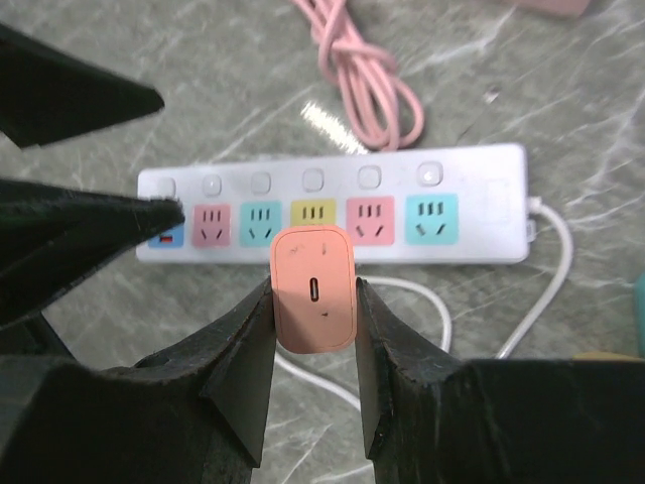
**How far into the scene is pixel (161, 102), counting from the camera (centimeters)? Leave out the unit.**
21.0

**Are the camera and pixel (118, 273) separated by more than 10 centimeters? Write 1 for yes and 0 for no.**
1

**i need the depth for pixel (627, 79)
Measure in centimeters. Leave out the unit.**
26.9

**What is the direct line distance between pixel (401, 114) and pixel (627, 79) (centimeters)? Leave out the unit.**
15.4

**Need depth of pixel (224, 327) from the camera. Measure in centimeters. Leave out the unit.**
9.8

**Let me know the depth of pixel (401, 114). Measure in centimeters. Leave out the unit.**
30.8

